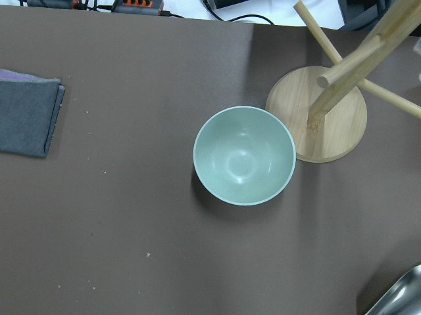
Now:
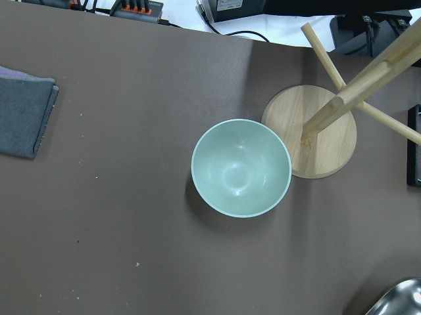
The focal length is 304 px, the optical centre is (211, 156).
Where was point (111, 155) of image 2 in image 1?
[118, 150]
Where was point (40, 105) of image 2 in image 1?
[48, 105]
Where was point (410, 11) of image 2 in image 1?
out of view
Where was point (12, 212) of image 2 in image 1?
[28, 209]
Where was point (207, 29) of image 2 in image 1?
[209, 17]
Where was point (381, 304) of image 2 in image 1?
[399, 287]
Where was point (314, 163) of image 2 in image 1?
[321, 146]
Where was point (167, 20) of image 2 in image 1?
[168, 11]
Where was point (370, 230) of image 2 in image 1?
[383, 213]
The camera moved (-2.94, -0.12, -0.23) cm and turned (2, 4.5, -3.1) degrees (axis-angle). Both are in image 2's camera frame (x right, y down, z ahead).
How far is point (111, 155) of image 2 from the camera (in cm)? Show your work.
In image 1: (118, 150)
Lens distortion: small
With the camera's turn undone = (118, 150) rotated by (-2, -4.5, 3.1) degrees = (91, 155)
Disparity in x = 91 − 111 = -20 px
Pixels from centre = 91 − 211 = -120 px
Depth = (focal length × move right − pixels from centre × move ahead) ÷ disparity = (304 × (-2.94) − (-120) × (-0.23)) ÷ (-20) = (-893.76 − 27.6) ÷ (-20) = -921.36 ÷ (-20) = 46.1 cm
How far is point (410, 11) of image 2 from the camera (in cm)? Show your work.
In image 1: out of view, so can't triangulate
Estimated depth ≈ 61.4 cm
